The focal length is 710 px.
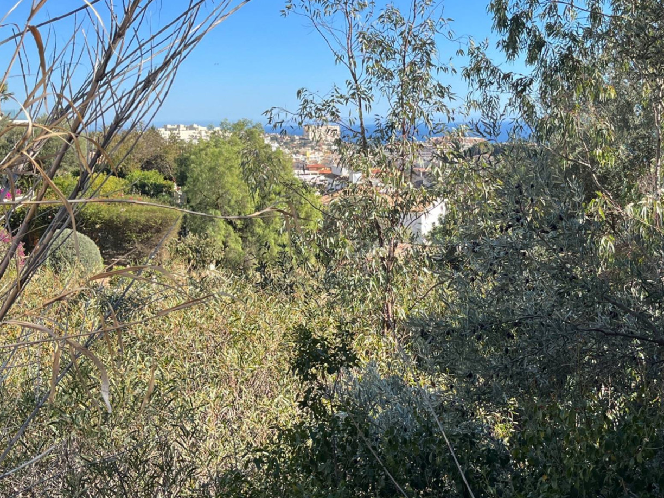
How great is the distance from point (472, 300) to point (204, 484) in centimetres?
137

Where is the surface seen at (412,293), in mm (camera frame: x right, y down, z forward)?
(782, 429, 6864)

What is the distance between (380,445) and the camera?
2193 millimetres

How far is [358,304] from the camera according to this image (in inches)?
262

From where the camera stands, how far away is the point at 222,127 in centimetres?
2283

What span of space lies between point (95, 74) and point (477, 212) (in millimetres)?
4081

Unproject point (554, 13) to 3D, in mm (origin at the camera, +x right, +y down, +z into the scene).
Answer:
(2287, -2419, 7162)

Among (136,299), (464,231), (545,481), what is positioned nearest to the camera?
(545,481)

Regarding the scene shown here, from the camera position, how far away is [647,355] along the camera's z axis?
2485mm

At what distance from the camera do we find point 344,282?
6709 mm

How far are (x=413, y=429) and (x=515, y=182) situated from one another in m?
1.05

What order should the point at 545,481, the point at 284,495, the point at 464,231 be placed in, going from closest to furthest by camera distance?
the point at 545,481 → the point at 284,495 → the point at 464,231

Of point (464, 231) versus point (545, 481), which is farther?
point (464, 231)

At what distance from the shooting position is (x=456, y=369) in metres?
2.76

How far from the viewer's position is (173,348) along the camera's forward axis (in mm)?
5581

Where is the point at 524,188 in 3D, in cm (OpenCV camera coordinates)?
(77, -24, 278)

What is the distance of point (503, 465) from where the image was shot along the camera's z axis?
2.16 m

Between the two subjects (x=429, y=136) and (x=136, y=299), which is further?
(x=429, y=136)

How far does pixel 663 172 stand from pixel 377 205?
9.19 feet

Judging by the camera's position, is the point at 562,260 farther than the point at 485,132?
No

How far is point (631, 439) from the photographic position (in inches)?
69.3

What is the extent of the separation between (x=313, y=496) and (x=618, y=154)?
657 cm

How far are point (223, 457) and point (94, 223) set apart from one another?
38.4ft
